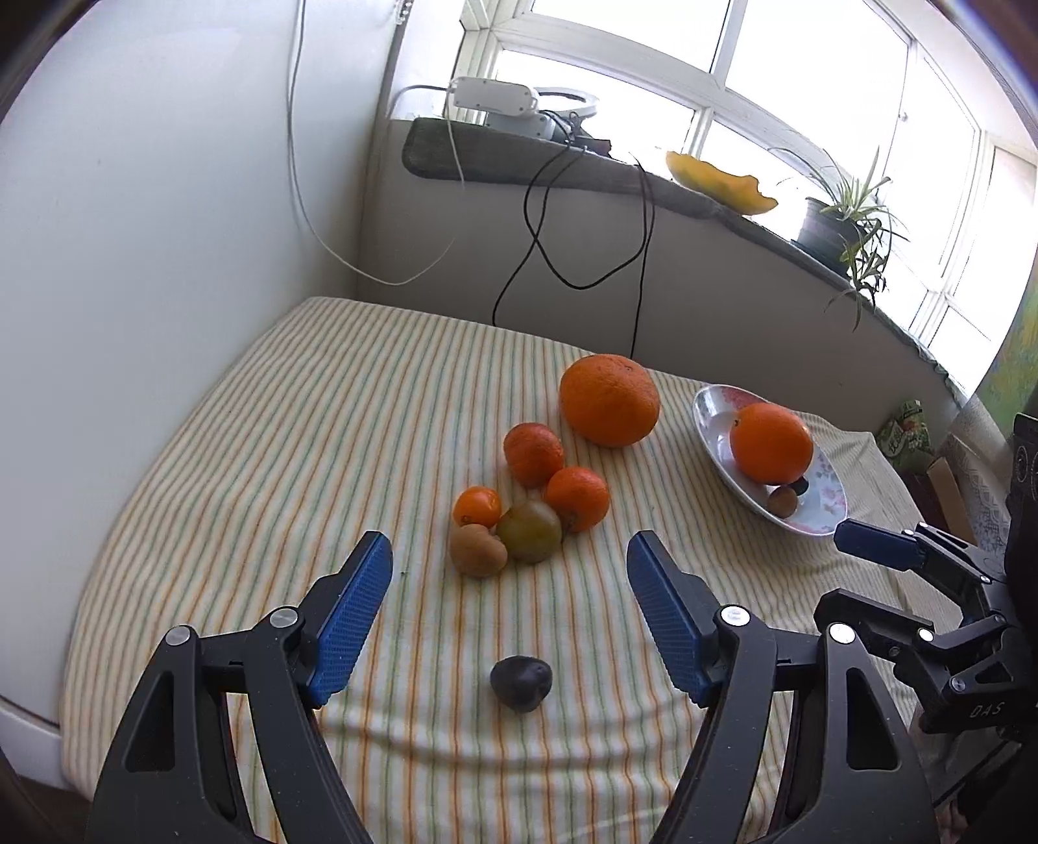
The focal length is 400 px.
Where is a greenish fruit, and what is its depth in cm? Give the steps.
Location: (531, 532)
Endpoints: (508, 509), (551, 555)
Apparent size = √((551 − 508)² + (555 − 509)²) = 63 px
Actual size ≈ 3.2 cm
Depth = focal length × actual size / apparent size = 400 × 3.2 / 63 = 20.3 cm
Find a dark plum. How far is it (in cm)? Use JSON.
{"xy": [520, 683], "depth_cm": 13.3}
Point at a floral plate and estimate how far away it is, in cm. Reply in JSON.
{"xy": [710, 422], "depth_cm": 30.9}
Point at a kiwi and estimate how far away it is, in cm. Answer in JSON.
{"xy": [477, 551], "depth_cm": 17.6}
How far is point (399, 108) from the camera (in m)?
0.38
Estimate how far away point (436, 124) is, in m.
0.38
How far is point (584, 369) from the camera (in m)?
0.26
